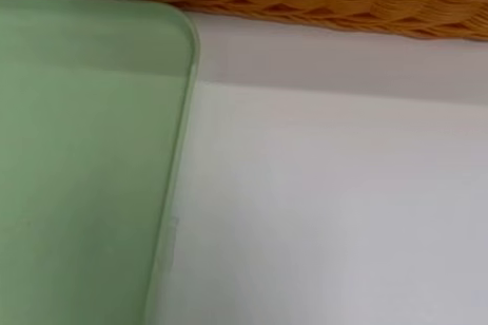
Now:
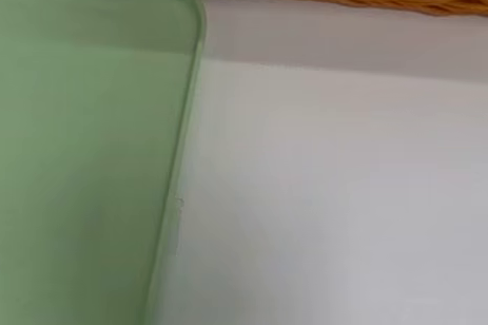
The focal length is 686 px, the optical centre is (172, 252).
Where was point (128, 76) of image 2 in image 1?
[124, 99]
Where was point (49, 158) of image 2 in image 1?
[47, 179]
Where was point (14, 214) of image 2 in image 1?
[13, 233]
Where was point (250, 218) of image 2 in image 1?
[243, 236]
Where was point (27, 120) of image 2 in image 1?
[26, 142]
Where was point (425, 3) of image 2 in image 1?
[411, 28]
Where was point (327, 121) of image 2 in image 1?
[317, 142]
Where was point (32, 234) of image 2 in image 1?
[31, 253]
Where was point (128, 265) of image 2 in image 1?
[124, 282]
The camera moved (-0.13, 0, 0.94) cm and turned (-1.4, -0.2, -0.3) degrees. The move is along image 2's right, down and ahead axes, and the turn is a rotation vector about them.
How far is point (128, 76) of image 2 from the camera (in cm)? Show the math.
Match in image 1: (124, 99)
Lens distortion: small
With the camera's turn undone = (124, 99) rotated by (1.4, 0.2, 0.3) degrees = (127, 81)
Disparity in y = 81 - 76 = 5 px, too small to triangulate
Depth: about 39.1 cm
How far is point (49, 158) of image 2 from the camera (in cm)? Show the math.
Match in image 1: (47, 179)
Lens distortion: small
With the camera's turn undone = (47, 179) rotated by (1.4, 0.2, 0.3) degrees = (50, 161)
Disparity in y = 161 - 158 = 3 px, too small to triangulate
Depth: about 38.3 cm
